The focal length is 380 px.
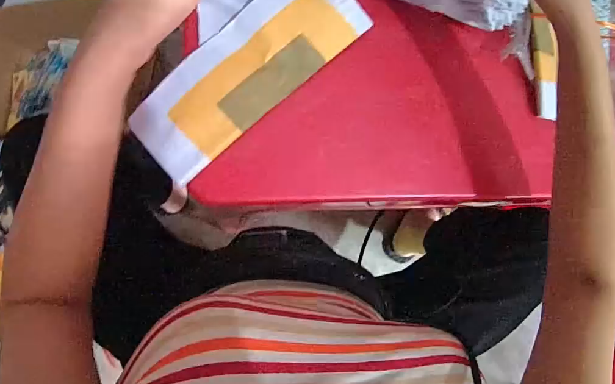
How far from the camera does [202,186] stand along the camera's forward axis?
33.0 centimetres

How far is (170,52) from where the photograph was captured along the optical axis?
448 mm

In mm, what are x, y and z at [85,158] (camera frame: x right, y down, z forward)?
(-135, -24, 201)

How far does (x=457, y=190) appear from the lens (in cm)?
35.8

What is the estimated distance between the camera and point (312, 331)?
21.0cm

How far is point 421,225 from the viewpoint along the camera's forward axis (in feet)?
2.51

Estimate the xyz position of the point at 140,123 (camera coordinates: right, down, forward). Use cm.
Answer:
(-15.1, -6.6, 31.7)

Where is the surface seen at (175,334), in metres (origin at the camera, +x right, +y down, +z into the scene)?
(-0.075, 0.080, 0.194)

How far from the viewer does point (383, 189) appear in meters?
0.35

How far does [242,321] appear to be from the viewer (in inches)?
8.01

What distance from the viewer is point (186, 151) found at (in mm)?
314

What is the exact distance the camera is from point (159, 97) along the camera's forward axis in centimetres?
31.8
